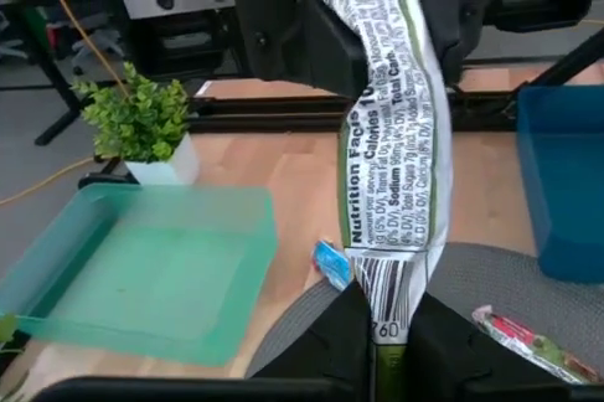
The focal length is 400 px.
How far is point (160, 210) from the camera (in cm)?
50.3
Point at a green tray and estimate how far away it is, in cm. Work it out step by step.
Position in the image: (134, 281)
Edges: (31, 246), (261, 281)
Apparent size = √((261 − 31)² + (281 − 246)²) = 233 px
Actual size ≈ 26.0 cm
Distance from the camera = focal length × actual size ÷ apparent size = 400 × 26.0 ÷ 233 = 44.6 cm
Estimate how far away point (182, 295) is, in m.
0.44
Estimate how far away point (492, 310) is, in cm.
37.0
